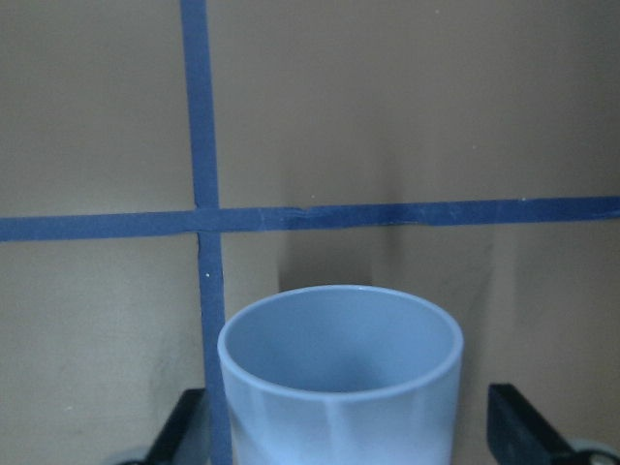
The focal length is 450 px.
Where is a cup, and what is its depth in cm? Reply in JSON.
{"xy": [341, 373], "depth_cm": 18.5}
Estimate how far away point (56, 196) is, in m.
0.184
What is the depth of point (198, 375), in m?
0.195
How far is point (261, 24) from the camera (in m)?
0.174
